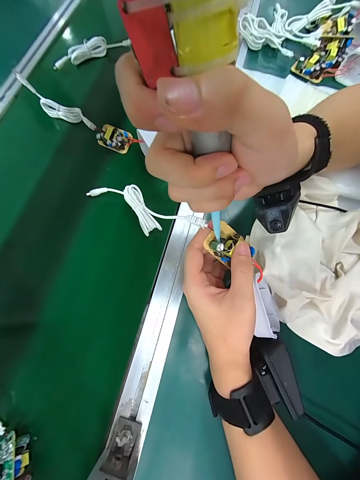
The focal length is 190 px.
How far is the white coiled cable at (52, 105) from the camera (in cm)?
35.4
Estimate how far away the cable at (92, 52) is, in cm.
41.2
